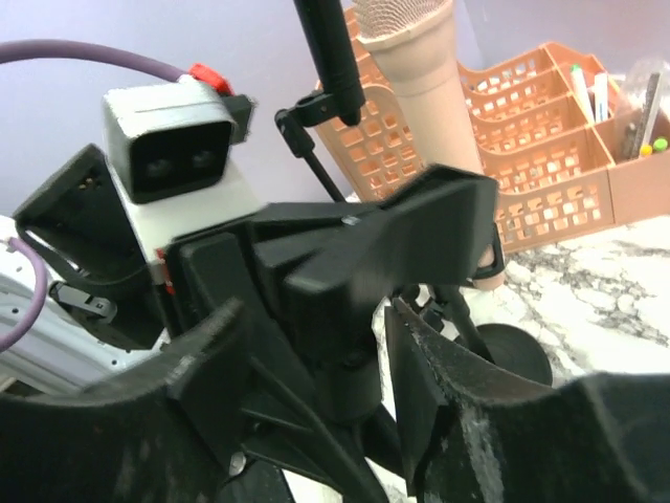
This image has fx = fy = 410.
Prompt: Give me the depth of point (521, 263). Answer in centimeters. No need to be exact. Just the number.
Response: 50

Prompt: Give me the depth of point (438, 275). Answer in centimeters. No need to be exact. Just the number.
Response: 13

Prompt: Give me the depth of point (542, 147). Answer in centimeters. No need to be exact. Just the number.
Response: 49

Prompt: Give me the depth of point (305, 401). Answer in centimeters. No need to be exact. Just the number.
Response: 15

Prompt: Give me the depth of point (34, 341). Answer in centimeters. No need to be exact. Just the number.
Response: 69

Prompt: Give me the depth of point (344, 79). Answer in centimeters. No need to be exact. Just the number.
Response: 32

